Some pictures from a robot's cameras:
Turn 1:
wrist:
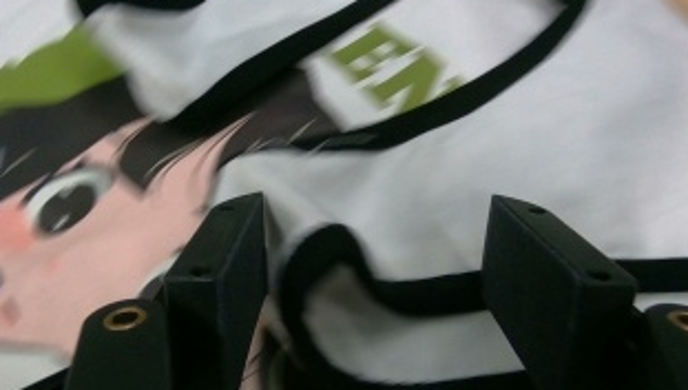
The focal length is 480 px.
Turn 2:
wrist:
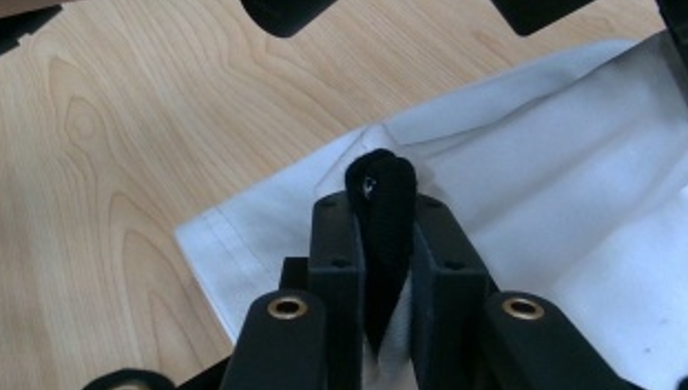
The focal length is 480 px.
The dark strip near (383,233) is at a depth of 0.092 m.
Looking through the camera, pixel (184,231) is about 0.226 m away.
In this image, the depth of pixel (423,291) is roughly 0.081 m.
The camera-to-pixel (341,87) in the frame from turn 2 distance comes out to 0.276 m.
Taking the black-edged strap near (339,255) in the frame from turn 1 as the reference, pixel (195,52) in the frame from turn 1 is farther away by 0.048 m.
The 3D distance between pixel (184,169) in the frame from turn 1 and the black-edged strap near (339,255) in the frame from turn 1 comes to 0.061 m.
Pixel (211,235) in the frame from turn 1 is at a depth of 0.078 m.
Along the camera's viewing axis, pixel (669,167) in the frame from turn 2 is 0.154 m out.
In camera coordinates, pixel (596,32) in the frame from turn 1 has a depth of 0.143 m.
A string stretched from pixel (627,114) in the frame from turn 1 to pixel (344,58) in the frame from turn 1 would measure 0.084 m.
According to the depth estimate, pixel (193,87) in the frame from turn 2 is 0.294 m from the camera.
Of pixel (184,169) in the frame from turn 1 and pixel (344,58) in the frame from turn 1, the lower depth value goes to pixel (184,169) in the frame from turn 1.
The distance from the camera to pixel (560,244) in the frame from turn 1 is 0.072 m.
